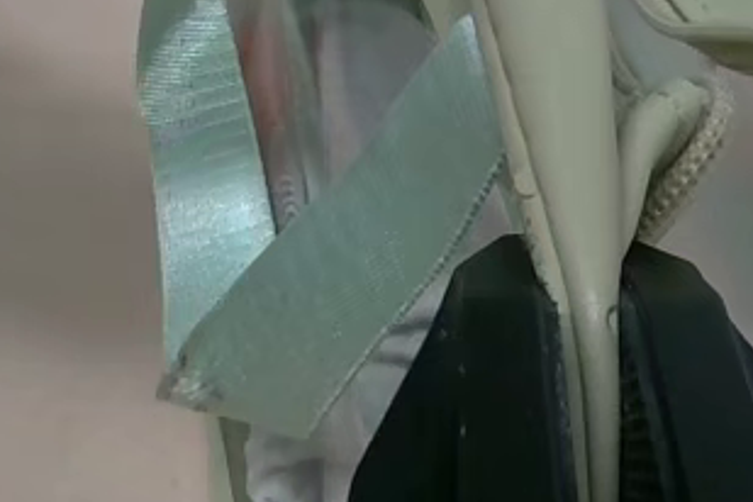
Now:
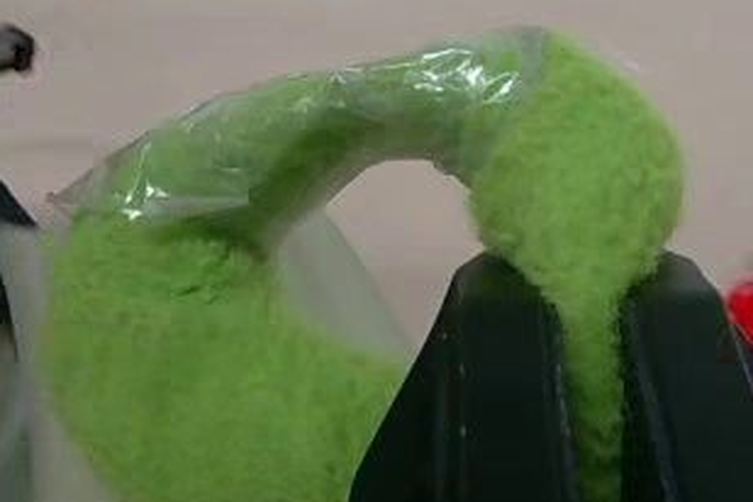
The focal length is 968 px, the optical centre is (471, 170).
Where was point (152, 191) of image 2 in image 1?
moved
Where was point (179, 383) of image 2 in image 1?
moved
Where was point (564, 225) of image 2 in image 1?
moved
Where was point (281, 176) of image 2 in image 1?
moved
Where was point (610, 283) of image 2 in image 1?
moved
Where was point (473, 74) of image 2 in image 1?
moved
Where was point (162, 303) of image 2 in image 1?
moved
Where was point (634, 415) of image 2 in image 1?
on the gripper
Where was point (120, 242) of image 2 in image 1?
moved
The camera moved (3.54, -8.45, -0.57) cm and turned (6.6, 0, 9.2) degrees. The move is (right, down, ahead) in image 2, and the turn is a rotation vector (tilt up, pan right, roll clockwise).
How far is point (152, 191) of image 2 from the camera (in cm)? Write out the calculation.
Match in image 1: it moved, so can't triangulate
Estimated depth ~ 10.2 cm
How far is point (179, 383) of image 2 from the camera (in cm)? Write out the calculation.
Match in image 1: it moved, so can't triangulate
Estimated depth ~ 9.7 cm
